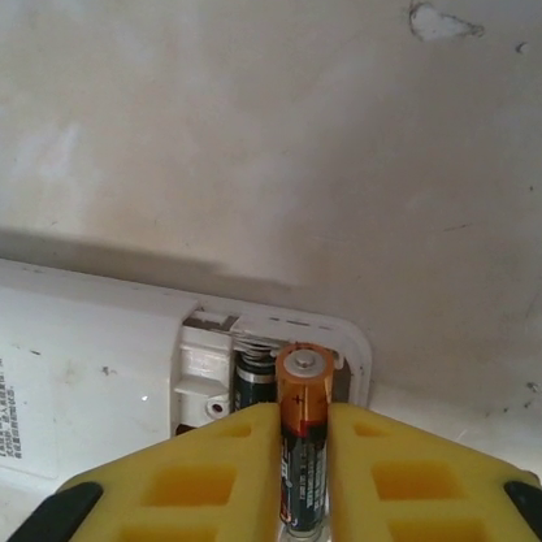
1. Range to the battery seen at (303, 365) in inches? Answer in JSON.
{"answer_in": 3}
